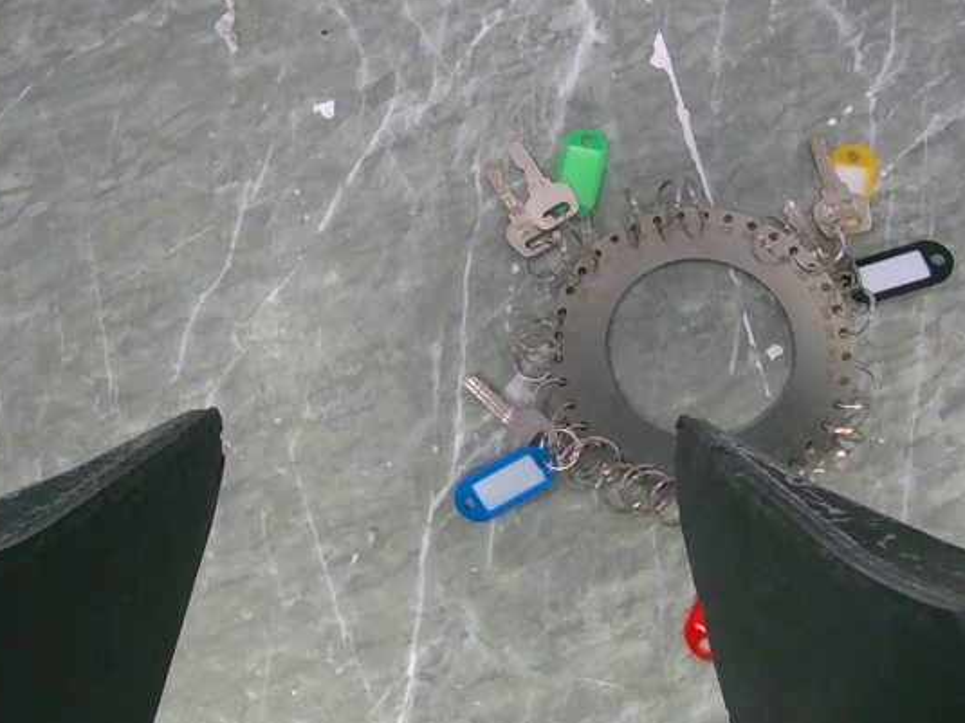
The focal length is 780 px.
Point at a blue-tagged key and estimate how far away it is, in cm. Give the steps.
Location: (504, 484)
Edges: (456, 507), (553, 459)
Span in pixels = √((553 − 456)² + (507 − 459)²) = 108 px
Physical span ≈ 5.0 cm
Distance from the camera = focal length × physical span / span in pixels = 780 × 5.0 / 108 = 36.1 cm
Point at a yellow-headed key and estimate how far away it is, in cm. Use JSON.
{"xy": [852, 170], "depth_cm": 37.6}
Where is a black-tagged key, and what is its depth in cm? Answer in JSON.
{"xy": [904, 267], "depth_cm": 35.9}
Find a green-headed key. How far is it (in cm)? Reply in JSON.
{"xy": [583, 170], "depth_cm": 39.0}
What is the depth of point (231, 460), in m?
0.377
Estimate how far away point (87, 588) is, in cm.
9.7
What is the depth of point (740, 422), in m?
0.356
